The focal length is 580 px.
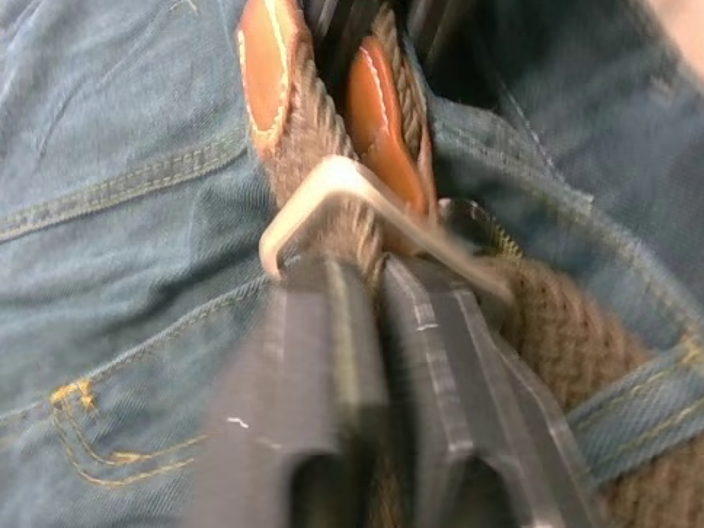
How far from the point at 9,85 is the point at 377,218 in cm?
23.3

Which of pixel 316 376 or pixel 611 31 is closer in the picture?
pixel 316 376

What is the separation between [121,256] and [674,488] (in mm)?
173

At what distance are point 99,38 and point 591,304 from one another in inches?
8.95

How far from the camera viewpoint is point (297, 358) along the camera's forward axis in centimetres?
6.6

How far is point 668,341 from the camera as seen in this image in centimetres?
10.4

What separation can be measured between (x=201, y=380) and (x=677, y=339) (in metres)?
0.124

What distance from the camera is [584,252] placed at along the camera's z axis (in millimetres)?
120

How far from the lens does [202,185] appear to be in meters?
0.190

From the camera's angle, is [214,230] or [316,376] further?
[214,230]

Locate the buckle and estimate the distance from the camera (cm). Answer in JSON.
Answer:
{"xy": [349, 197], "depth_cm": 9.3}

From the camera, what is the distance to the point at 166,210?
0.195 meters

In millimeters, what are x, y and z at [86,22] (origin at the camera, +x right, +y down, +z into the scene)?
(-116, -105, 242)

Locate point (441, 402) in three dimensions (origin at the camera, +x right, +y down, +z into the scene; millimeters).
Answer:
(10, 15, 63)

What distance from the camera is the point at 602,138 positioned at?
13.2 cm

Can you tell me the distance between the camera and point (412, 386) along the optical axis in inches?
2.67

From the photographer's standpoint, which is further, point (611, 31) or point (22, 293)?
point (22, 293)

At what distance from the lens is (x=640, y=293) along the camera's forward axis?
112 mm
